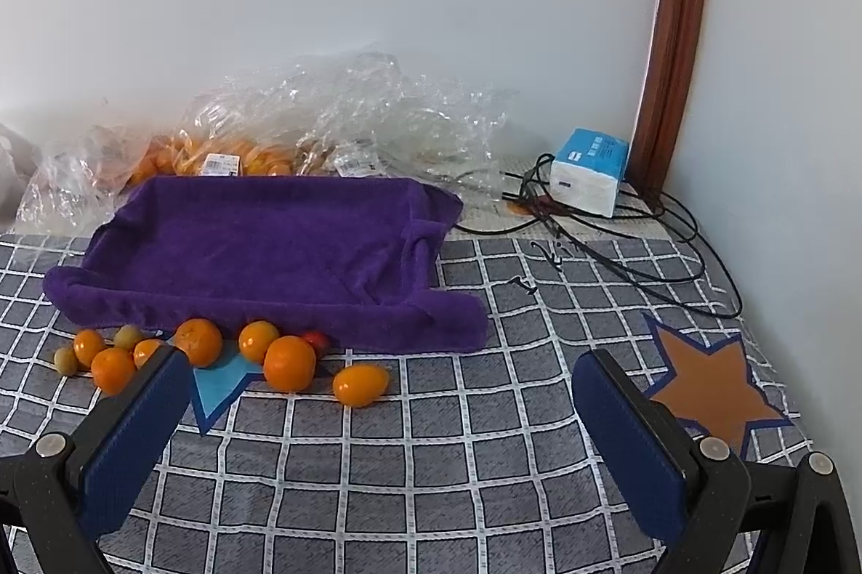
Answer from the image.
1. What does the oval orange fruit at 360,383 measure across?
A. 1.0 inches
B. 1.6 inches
B
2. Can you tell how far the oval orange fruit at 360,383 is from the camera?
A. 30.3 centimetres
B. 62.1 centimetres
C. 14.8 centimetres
A
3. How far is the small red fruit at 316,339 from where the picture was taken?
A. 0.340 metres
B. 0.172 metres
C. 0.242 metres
A
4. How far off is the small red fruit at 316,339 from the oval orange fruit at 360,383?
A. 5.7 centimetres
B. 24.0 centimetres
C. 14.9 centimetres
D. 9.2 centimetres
A
